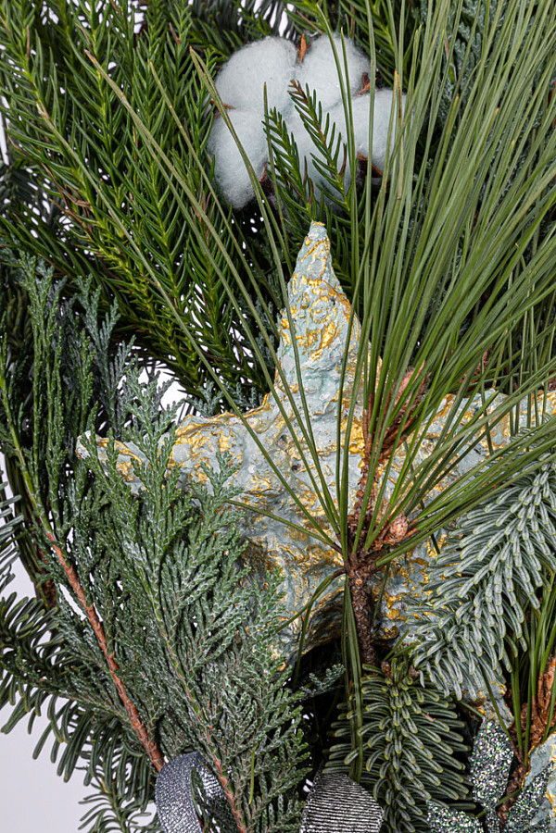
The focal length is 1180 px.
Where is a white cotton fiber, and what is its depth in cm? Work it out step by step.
Position in the image: (278, 80)
Endpoints: (209, 139), (404, 96)
Size in the image = sqrt((404 - 209)**2 + (139 - 96)**2) = 200 px
True size ~ 8.2 cm
Depth = focal length * true size / size in the image = 1180 * 8.2 / 200 = 48.4 cm
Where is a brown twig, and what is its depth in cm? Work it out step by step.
Position in the image: (387, 520)
Endpoints: (362, 659), (410, 367)
Size in the image = sqrt((410 - 362)**2 + (659 - 367)**2) = 296 px
True size ~ 10.3 cm
Depth = focal length * true size / size in the image = 1180 * 10.3 / 296 = 41.1 cm
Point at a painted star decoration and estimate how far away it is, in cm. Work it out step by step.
Position in the image: (282, 448)
Endpoints: (282, 648), (315, 222)
Size in the image = sqrt((315 - 282)**2 + (648 - 222)**2) = 427 px
True size ~ 15.5 cm
Depth = focal length * true size / size in the image = 1180 * 15.5 / 427 = 42.8 cm
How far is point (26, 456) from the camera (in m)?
0.456
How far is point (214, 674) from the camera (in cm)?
41.1
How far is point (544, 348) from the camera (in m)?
0.430
